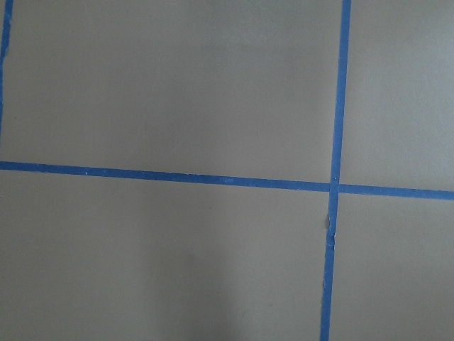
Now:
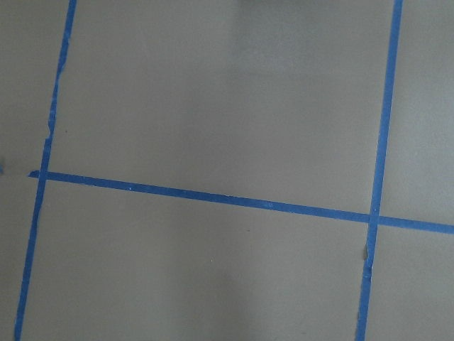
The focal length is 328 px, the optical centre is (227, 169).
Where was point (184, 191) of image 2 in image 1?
[142, 172]
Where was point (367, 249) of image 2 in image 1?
[329, 218]
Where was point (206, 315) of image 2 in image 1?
[173, 295]
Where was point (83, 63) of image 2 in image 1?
[27, 45]
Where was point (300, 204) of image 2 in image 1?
[261, 178]
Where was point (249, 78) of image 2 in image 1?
[202, 51]
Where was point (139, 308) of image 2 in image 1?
[105, 294]
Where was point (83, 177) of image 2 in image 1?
[36, 165]
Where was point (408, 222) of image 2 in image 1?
[368, 188]
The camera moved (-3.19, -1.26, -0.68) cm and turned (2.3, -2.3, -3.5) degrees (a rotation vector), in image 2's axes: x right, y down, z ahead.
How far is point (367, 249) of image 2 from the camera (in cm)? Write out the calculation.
Same point in image 1: (329, 218)
Lens distortion: small
Corrected for the turn = (329, 218) rotated by (-2.3, 2.3, 3.5) degrees = (341, 239)
Shift in x = 341 - 367 = -26 px
Pixels from centre = 341 - 227 = 114 px
Depth = (focal length * move right - pixels from centre * move ahead) / shift = (328 * (-3.19) - 114 * (-0.68)) / (-26) = (-1046.32 - (-77.52)) / (-26) = -968.8 / (-26) = 37.3 cm
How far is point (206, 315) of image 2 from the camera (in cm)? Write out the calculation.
Same point in image 1: (173, 295)
Lens distortion: small
Corrected for the turn = (173, 295) rotated by (-2.3, 2.3, 3.5) degrees = (178, 306)
Shift in x = 178 - 206 = -28 px
Pixels from centre = 178 - 227 = -49 px
Depth = (focal length * move right - pixels from centre * move ahead) / shift = (328 * (-3.19) - (-49) * (-0.68)) / (-28) = (-1046.32 - 33.32) / (-28) = -1079.64 / (-28) = 38.6 cm
